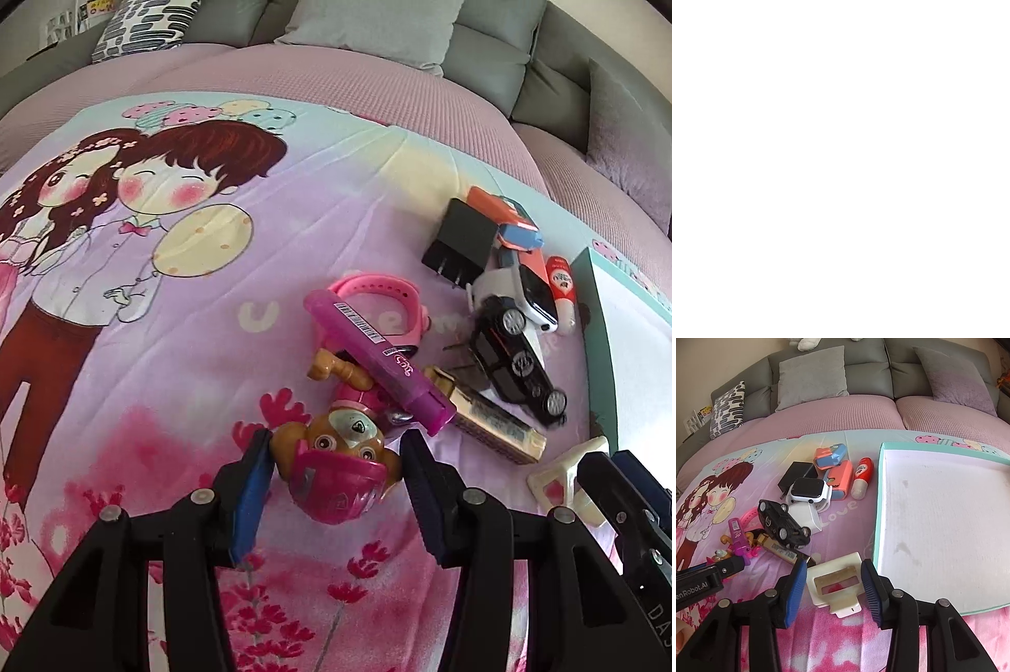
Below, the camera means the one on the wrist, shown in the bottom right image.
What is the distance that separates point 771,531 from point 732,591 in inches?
4.08

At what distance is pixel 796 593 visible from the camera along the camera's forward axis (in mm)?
79

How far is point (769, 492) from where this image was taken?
0.256 metres

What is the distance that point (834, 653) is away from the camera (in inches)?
3.73

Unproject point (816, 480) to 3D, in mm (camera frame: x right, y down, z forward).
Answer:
(-32, -30, 193)

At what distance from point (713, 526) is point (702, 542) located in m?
0.039

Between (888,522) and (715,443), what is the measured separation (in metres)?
1.169

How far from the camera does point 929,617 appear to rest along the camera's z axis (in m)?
0.058

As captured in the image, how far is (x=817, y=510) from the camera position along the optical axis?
0.201m

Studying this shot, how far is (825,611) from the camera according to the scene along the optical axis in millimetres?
125

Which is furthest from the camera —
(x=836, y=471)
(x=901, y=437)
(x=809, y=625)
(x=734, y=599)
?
(x=901, y=437)

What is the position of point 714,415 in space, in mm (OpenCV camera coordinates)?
(-937, -716, 790)

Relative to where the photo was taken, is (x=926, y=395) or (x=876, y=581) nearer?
(x=876, y=581)

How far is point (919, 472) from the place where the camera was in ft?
0.726

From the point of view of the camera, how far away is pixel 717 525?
232 mm

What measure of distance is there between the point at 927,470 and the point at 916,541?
123 millimetres

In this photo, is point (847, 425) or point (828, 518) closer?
point (828, 518)

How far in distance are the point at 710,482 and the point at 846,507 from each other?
41.1cm

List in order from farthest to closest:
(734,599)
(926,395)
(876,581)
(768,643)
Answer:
(926,395)
(734,599)
(876,581)
(768,643)

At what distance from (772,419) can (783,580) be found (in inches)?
30.48

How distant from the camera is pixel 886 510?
0.190m

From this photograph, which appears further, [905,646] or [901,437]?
[901,437]

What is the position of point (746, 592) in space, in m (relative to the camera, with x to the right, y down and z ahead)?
(-0.113, 0.102, 0.144)
